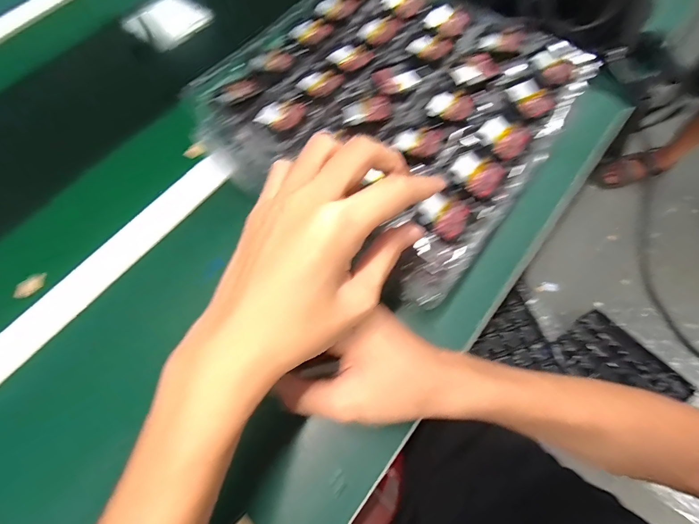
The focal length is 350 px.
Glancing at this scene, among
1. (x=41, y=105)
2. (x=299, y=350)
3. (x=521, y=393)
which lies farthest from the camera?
(x=41, y=105)

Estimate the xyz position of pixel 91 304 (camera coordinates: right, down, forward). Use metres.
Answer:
(-0.238, 0.039, 0.324)

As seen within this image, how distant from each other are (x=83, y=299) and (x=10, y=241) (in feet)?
0.79

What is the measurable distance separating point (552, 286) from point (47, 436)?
114.0cm

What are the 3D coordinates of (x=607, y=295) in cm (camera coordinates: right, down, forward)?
(78.8, 10.1, 107.2)

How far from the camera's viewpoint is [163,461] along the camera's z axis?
0.558 ft

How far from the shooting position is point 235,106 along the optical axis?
1.031 feet

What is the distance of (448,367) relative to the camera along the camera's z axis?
0.26m

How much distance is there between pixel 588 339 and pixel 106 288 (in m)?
1.08

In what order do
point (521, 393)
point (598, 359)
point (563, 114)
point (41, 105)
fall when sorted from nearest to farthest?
point (521, 393) < point (563, 114) < point (41, 105) < point (598, 359)

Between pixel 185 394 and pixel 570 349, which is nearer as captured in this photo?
pixel 185 394

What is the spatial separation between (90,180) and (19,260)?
0.476ft

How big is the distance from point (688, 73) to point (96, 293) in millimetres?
1389

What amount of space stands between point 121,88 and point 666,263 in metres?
1.64

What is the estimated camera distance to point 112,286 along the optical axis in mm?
332

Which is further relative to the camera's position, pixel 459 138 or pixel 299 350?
pixel 459 138

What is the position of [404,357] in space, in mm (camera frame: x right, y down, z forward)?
(39, 68, 250)

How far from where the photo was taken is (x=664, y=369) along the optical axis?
87.1 cm

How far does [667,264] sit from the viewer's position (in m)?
1.10

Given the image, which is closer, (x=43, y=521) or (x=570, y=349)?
(x=43, y=521)

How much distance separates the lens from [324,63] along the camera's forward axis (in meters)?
0.34

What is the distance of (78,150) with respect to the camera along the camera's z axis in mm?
847

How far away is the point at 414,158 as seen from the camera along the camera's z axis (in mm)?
283
